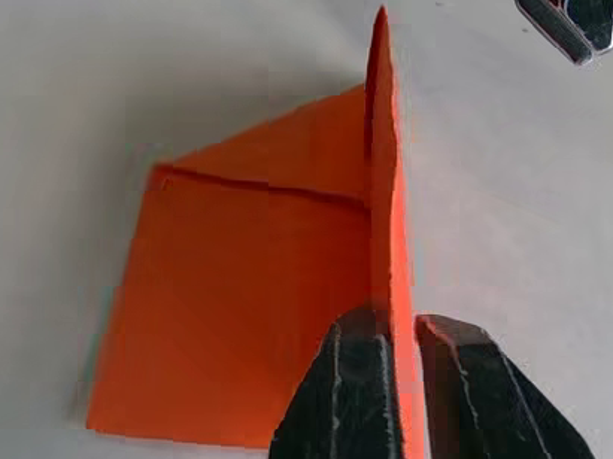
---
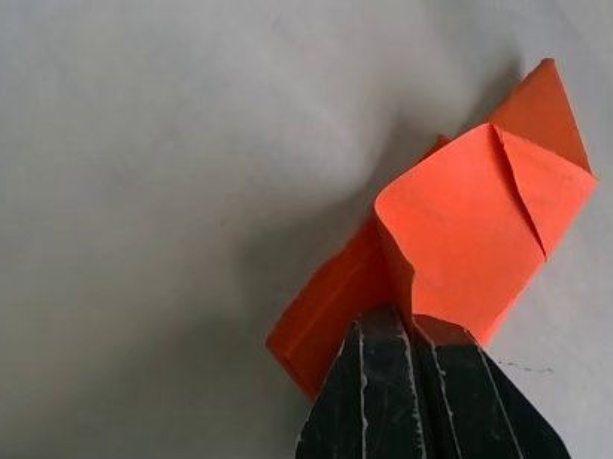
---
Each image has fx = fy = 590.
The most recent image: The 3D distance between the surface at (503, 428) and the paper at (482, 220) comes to 6.8 cm.
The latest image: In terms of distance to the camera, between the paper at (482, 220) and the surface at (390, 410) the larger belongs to the paper at (482, 220).
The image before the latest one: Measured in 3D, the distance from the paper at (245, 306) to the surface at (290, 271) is 1.6 cm.
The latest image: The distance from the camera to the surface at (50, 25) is 8.5 cm.
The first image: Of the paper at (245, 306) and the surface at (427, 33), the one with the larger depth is the surface at (427, 33).
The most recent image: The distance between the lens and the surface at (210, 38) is 10.3 cm.
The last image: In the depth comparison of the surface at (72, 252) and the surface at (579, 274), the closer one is the surface at (72, 252).
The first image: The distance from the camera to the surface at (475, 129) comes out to 23.4 cm.
